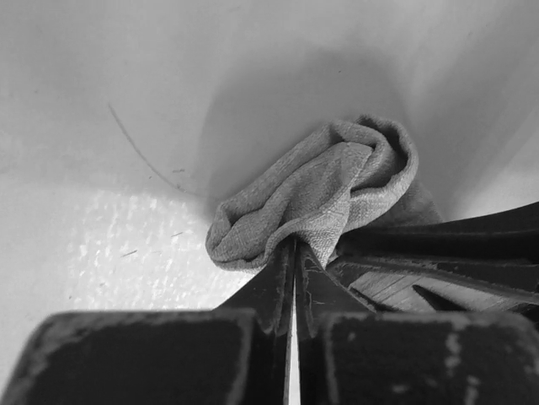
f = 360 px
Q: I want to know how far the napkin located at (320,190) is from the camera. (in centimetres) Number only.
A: 12.7
